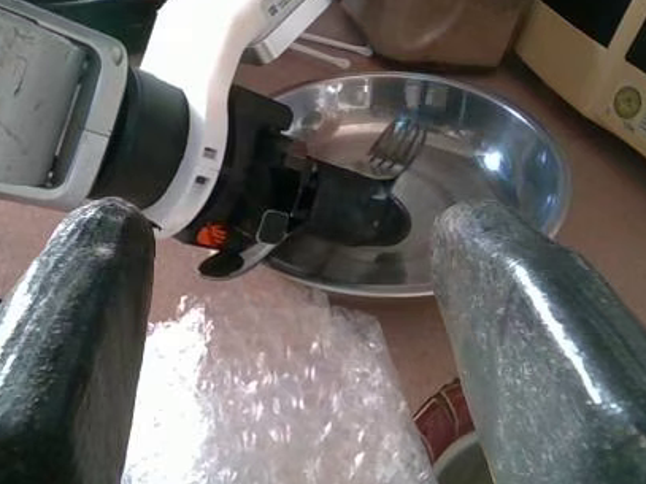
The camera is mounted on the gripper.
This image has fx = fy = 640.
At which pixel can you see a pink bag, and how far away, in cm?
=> Pink bag not visible.
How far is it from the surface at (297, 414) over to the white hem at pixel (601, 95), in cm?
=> Not in frame.
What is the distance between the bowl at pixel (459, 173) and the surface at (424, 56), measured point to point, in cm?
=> 15.7
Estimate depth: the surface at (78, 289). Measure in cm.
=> 6.9
